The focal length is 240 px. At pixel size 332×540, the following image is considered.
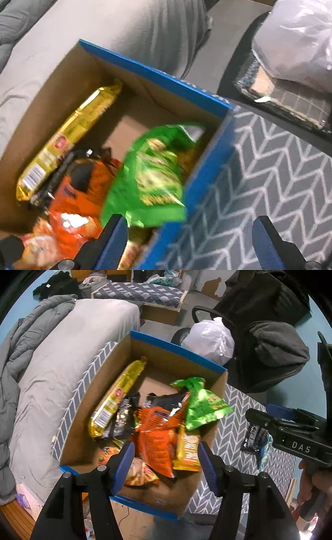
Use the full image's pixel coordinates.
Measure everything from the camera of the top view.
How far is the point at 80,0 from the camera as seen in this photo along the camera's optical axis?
3.099 ft

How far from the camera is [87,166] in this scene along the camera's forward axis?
0.642ft

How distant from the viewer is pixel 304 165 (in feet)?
0.828

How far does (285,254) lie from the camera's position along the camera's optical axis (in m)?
0.076

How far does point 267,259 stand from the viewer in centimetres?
8.6

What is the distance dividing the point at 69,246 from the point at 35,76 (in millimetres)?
848

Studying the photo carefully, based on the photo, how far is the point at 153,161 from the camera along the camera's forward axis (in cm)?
18.7

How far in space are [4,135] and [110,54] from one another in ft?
2.659

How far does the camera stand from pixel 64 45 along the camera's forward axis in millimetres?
844

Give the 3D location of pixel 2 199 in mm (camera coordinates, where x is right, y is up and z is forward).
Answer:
(-239, -83, 272)

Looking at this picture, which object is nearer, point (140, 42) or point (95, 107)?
point (95, 107)

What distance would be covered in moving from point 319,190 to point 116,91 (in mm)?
298

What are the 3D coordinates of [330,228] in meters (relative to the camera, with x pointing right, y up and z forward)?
(0.197, -0.109, 0.217)

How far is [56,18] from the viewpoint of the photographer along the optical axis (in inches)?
37.42

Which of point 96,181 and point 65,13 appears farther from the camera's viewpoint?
point 65,13

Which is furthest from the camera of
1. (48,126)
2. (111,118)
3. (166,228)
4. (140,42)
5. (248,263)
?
(140,42)

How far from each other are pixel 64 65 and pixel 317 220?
371mm
